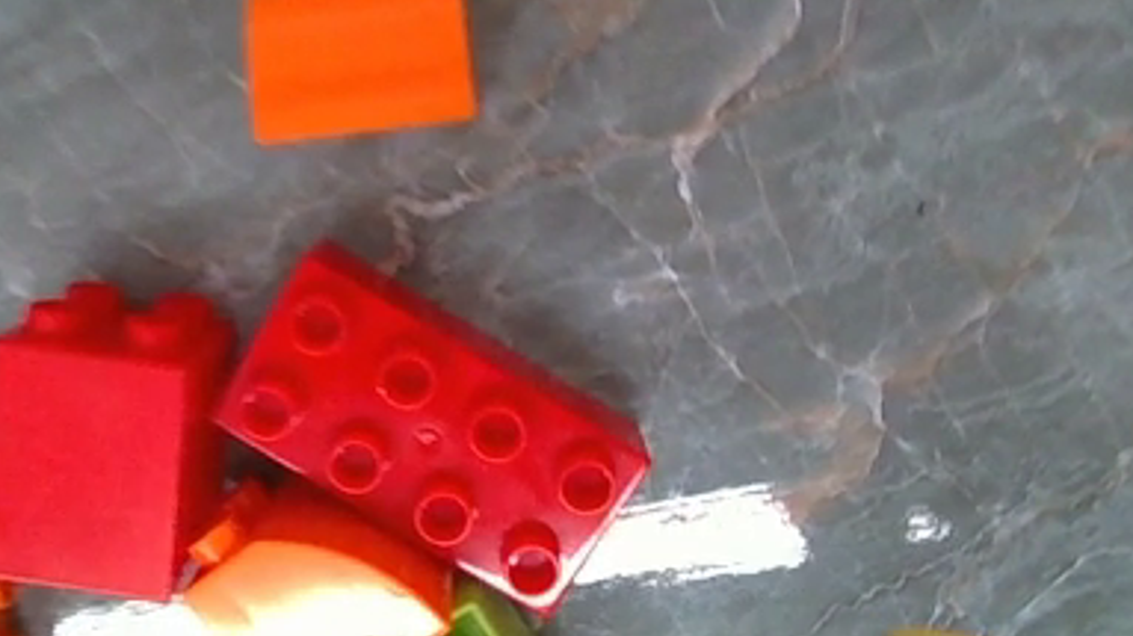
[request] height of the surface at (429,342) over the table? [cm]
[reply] 1.9 centimeters.
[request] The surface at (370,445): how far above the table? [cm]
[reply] 2.4 centimeters.
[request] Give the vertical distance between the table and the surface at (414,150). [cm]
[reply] 0.0 centimeters.
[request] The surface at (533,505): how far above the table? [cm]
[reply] 2.0 centimeters.
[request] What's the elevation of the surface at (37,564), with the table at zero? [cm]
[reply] 3.1 centimeters.
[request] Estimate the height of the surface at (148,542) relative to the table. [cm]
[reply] 3.1 centimeters.
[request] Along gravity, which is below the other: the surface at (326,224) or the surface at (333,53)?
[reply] The surface at (326,224).
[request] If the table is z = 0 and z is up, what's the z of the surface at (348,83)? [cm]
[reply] 3.1 centimeters.
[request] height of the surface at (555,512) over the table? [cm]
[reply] 2.0 centimeters.
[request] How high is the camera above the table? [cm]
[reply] 19.4 centimeters.
